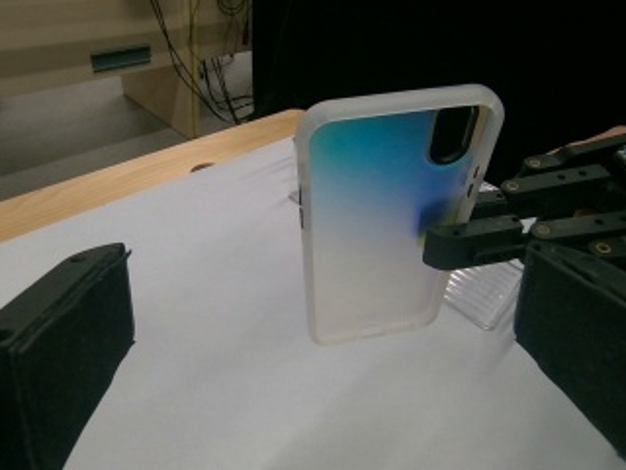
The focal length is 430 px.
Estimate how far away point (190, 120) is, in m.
1.787
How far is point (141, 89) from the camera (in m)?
1.949
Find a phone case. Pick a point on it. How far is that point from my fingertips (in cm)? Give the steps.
Where the fingertips would meet: at (314, 263), depth ≈ 11.4 cm
Phone case: at (388, 181), depth ≈ 17.4 cm
Ahead = object depth − fingertip depth = 17.4 − 11.4 = 6.0 cm
Right of the fingertips ≈ 3.5 cm
Down from the fingertips ≈ -3.0 cm
Total distance = √(ahead² + right² + down²) = √(6.0² + 3.5² + (-3.0)²) = 7.6 cm
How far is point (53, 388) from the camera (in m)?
0.064
